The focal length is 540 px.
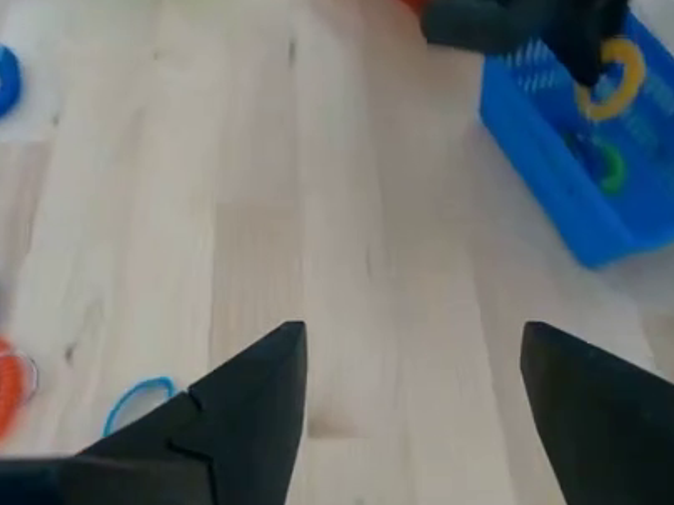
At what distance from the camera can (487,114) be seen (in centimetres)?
33.8

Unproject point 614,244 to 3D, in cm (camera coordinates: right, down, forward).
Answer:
(14.2, -0.4, 26.6)

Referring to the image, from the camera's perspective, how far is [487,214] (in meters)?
0.320

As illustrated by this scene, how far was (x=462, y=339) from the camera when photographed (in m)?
0.281

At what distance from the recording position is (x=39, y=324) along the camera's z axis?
26.9 centimetres

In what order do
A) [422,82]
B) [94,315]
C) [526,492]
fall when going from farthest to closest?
[422,82] → [94,315] → [526,492]

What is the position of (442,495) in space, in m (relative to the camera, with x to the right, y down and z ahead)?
(0.049, 0.111, 0.244)

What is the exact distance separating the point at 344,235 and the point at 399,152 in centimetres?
7.1

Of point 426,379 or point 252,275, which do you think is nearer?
point 426,379

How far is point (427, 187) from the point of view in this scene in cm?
32.6

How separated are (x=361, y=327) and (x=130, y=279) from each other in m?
0.120

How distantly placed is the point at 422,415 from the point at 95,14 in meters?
0.334

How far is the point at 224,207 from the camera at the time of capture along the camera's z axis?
0.308 m

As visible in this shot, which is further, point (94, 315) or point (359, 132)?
point (359, 132)

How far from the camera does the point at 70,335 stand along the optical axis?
26.7 cm

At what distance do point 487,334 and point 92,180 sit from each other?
0.233 m

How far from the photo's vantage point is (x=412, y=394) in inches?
10.43

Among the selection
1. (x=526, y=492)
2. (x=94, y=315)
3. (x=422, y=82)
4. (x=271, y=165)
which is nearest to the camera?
(x=526, y=492)

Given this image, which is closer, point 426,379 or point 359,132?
point 426,379

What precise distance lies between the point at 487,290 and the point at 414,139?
111mm

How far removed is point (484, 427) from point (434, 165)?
159mm

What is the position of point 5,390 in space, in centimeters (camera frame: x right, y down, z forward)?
(-14.5, 6.1, 24.6)

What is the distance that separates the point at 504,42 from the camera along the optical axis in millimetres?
220
